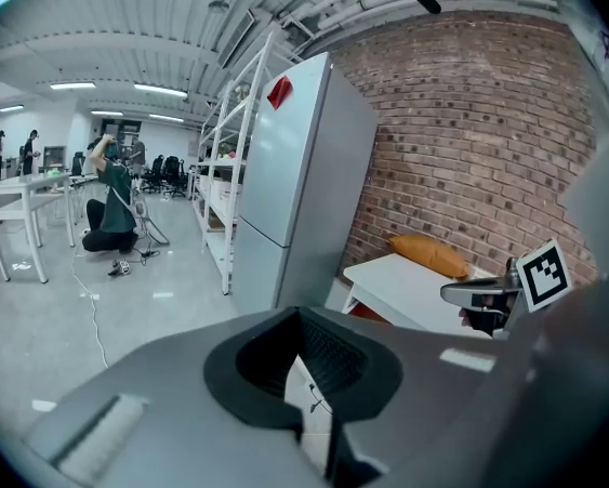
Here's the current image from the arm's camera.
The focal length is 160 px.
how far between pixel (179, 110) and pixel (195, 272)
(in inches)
Around 190.3 inches.
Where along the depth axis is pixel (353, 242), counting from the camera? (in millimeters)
Somewhere near 1094 millimeters.
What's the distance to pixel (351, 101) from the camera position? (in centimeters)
58.5 centimeters, roughly.
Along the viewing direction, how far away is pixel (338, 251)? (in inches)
I'd say 40.6 inches.
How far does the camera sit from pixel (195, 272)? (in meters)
About 1.348 meters from the camera.
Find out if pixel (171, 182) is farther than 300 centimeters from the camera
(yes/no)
yes
